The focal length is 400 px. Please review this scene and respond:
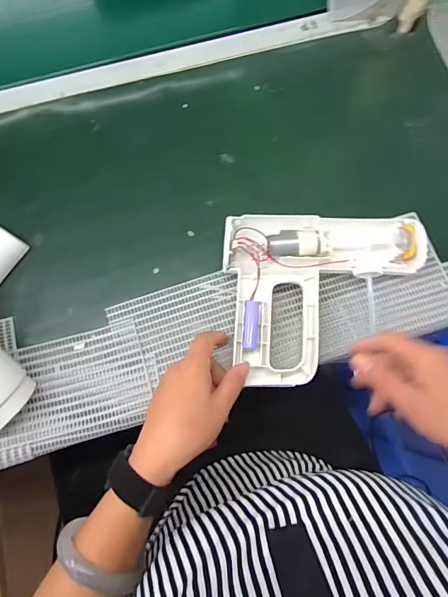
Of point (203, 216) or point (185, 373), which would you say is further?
point (203, 216)

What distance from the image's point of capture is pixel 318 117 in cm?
52.6

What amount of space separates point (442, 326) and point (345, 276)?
0.12 meters

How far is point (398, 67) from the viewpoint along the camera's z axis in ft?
1.71

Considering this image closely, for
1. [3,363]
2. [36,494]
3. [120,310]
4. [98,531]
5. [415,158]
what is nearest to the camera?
[98,531]

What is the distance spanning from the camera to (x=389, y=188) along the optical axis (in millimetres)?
511

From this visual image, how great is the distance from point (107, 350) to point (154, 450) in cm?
14.8

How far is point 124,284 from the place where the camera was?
1.479 ft

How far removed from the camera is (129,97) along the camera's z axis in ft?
1.60

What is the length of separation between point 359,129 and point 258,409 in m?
0.40

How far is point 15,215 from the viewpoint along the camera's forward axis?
45.4cm

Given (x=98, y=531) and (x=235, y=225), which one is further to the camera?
(x=235, y=225)

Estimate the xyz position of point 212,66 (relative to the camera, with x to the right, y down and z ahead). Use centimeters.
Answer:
(-1.5, -31.6, 52.1)

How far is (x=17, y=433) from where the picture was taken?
0.42 metres

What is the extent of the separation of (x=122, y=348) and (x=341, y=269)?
0.25 metres

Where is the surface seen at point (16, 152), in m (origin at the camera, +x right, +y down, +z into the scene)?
(-0.250, -0.176, 0.464)

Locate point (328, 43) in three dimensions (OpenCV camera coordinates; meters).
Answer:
(0.142, -0.350, 0.528)

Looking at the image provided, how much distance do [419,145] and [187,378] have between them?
0.41 m

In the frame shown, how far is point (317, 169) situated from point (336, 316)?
0.678 feet

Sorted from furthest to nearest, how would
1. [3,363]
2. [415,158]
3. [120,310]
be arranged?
[415,158] → [120,310] → [3,363]

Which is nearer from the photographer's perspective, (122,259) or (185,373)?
(185,373)

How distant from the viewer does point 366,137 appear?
52.5 centimetres

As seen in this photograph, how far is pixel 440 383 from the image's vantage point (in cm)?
34.2
